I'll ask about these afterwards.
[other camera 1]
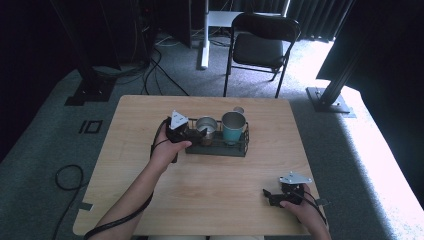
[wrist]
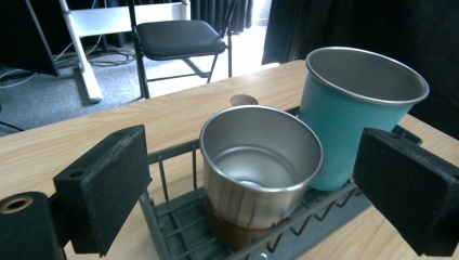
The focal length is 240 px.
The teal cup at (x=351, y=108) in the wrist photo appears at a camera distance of 0.159 m.
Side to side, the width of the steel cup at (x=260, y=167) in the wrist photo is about 0.072 m.
